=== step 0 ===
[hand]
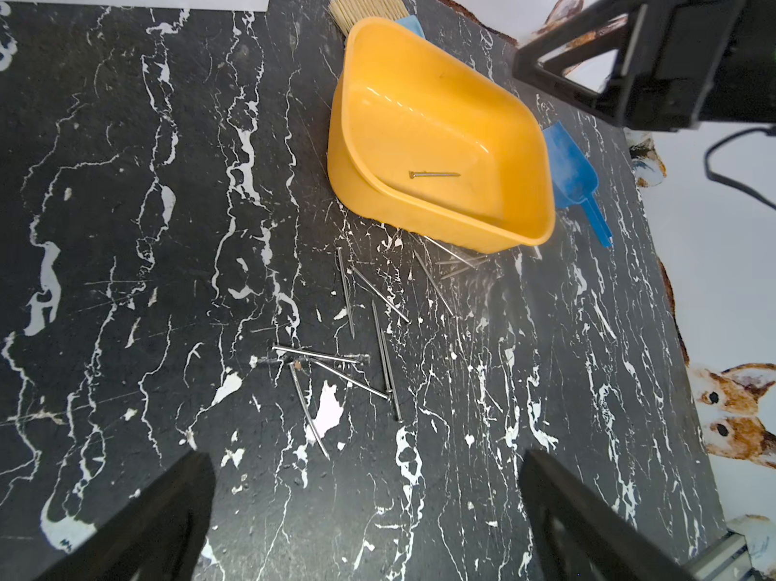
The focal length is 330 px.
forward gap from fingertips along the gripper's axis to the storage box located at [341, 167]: 20.2 centimeters
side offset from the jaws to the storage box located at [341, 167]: 2.1 centimeters left
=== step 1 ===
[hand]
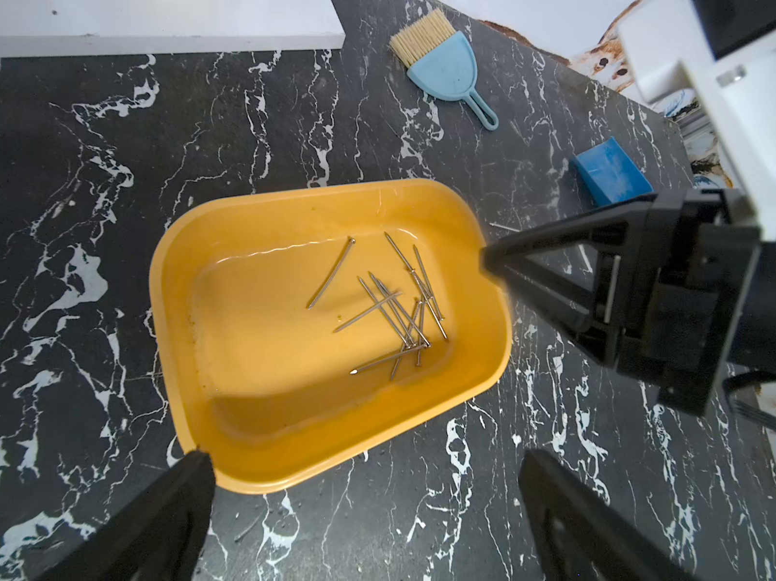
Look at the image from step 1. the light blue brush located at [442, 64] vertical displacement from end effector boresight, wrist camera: 13.2 centimeters up
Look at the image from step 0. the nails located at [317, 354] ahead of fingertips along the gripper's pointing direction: 13.8 centimeters
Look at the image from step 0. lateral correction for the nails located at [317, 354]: Left
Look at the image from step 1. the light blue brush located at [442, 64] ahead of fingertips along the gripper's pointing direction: 40.6 centimeters
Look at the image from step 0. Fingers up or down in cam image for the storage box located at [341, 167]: Up
